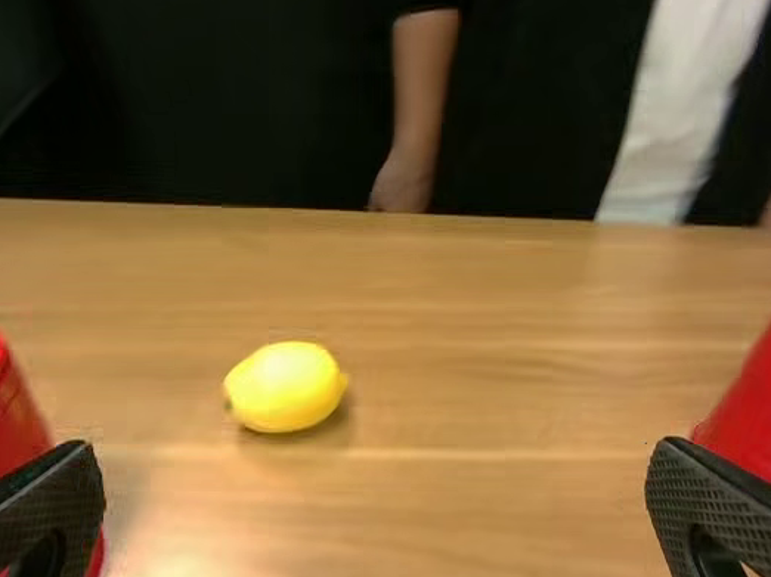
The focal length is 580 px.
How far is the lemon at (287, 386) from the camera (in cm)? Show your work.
Actual span ≈ 6.0 cm
Opposite edges: (238, 418), (332, 358)
Apparent span = √((332 − 238)² + (418 − 358)²) = 112 px
Distance = focal length × actual span ÷ apparent span = 580 × 6.0 ÷ 112 = 31.1 cm
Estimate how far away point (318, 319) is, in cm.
43.3
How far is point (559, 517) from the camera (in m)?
0.29
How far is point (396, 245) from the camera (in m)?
0.56
